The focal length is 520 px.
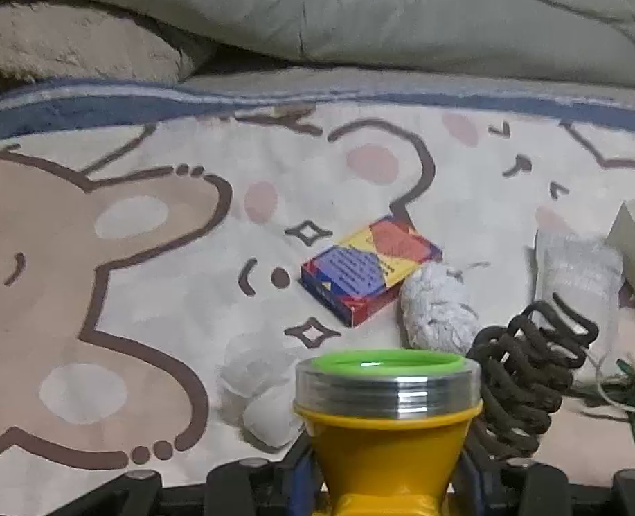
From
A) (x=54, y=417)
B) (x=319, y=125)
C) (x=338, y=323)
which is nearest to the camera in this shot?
(x=54, y=417)

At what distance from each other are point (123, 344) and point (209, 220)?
13.3 cm

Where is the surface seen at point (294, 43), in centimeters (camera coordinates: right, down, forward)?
(-3.5, -27.5, 62.4)

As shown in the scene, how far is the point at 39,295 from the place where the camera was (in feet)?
1.195

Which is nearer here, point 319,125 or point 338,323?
point 338,323

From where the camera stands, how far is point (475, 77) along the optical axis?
0.658 meters

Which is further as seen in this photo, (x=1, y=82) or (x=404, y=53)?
(x=404, y=53)

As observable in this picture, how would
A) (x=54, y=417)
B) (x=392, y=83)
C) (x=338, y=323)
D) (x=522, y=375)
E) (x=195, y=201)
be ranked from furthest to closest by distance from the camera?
(x=392, y=83)
(x=195, y=201)
(x=338, y=323)
(x=54, y=417)
(x=522, y=375)

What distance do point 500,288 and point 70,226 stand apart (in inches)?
14.20

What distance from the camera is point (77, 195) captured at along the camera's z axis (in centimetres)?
43.9

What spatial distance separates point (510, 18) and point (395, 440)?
692 mm

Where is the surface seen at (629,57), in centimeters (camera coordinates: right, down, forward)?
(46.7, -33.1, 65.4)

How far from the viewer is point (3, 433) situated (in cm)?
27.5

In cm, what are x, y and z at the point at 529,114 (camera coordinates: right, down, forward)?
(22.4, -16.1, 51.3)

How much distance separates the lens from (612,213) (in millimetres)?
447

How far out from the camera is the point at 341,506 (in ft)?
0.335

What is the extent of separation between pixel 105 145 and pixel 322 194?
0.753ft

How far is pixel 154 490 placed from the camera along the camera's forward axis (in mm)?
89

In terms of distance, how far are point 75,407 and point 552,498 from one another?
0.302m

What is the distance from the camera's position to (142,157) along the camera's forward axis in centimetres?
47.4

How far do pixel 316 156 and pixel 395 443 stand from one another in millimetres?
388

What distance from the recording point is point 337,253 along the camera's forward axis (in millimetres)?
388

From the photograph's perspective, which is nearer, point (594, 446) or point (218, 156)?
point (594, 446)
